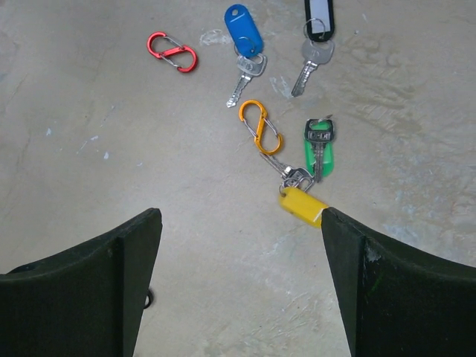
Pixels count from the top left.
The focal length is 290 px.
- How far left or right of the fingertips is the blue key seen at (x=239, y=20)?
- 0.2 centimetres left.
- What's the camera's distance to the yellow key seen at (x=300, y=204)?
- 24.9 centimetres.
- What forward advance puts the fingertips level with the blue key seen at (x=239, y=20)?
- 18.4 centimetres.
